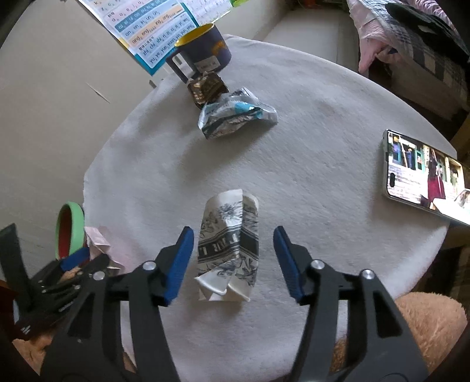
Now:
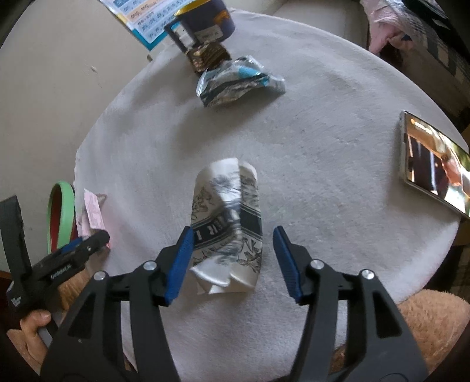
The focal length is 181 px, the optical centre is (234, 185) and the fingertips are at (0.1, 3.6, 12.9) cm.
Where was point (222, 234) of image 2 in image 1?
[224, 252]
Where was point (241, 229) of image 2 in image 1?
[240, 249]
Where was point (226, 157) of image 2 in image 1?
[229, 186]
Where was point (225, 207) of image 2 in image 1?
[228, 231]
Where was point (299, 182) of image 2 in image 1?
[291, 205]
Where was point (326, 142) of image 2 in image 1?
[315, 168]
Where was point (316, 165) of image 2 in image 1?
[305, 189]
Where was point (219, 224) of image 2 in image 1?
[222, 244]
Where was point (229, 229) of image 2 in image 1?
[230, 249]
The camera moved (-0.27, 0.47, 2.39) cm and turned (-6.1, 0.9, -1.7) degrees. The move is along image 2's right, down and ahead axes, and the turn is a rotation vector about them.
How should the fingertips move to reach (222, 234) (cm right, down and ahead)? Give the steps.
In image 1: (224, 252)
Lens distortion: small
Without the rotation = (224, 252) rotated by (6.1, -0.9, 1.7) degrees = (220, 231)
Disparity in y = 231 - 234 = -3 px, too small to triangulate
Depth ≈ 11.2 cm
Right of the camera = (x - centre x) · depth / focal length = (222 - 234) · 11.2 / 181 = -0.7 cm
Down from the camera = (y - centre y) · depth / focal length = (234 - 185) · 11.2 / 181 = 3.0 cm
From the fingertips = (right, down, depth) - fingertips = (-0.7, 3.0, 11.2) - (0.1, 3.6, 12.9) = (-0.8, -0.6, -1.7) cm
Between the fingers? yes
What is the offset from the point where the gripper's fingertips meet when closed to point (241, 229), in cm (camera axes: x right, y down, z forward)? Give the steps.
In image 1: (240, 249)
Lens distortion: small
Without the rotation = (240, 249) rotated by (6.1, -0.9, 1.7) degrees = (235, 228)
Disparity in x = 235 - 241 = -6 px, too small to triangulate
Depth ≈ 11.2 cm
Right of the camera = (x - centre x) · depth / focal length = (241 - 234) · 11.2 / 181 = 0.4 cm
Down from the camera = (y - centre y) · depth / focal length = (229 - 185) · 11.2 / 181 = 2.7 cm
From the fingertips = (right, down, depth) - fingertips = (0.4, 2.7, 11.2) - (0.1, 3.6, 12.9) = (0.3, -0.9, -1.7) cm
Between the fingers? maybe
